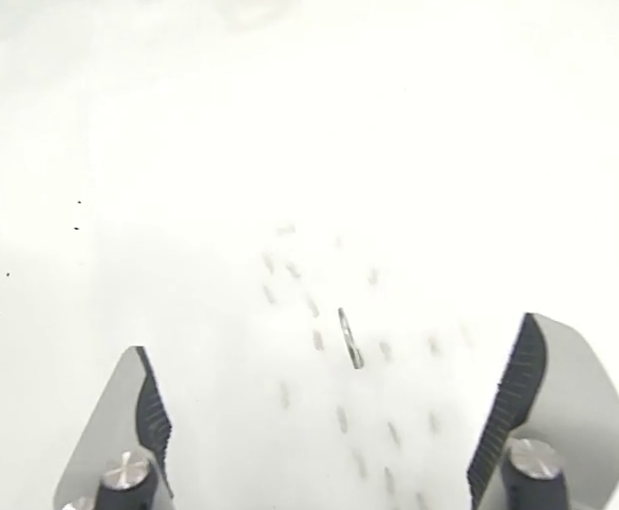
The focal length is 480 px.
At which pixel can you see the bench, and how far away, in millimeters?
(554, 85), 225 millimeters

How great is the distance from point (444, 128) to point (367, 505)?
0.509 feet

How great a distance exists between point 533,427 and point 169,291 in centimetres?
13.9

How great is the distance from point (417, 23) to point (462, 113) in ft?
0.200

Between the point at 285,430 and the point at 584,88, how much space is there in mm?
196

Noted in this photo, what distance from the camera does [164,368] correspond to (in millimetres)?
168

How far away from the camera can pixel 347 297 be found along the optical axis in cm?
17.7

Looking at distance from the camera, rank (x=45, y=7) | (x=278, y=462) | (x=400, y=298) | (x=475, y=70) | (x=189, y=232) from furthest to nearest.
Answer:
(x=45, y=7) > (x=475, y=70) > (x=189, y=232) > (x=400, y=298) > (x=278, y=462)

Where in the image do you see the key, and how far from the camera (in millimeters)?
(349, 338), 168 millimeters

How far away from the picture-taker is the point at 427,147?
0.210 m

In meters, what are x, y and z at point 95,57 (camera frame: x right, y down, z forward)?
(-0.109, -0.101, 0.257)

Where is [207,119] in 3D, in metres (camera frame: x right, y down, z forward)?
(-0.045, -0.061, 0.227)

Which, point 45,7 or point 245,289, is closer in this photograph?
point 245,289

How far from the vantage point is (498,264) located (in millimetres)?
180

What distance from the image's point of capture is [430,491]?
0.464ft

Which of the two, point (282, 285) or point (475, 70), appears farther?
point (475, 70)

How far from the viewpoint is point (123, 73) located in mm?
248

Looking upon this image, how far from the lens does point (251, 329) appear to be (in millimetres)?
173

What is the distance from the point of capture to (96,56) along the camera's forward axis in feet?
0.844
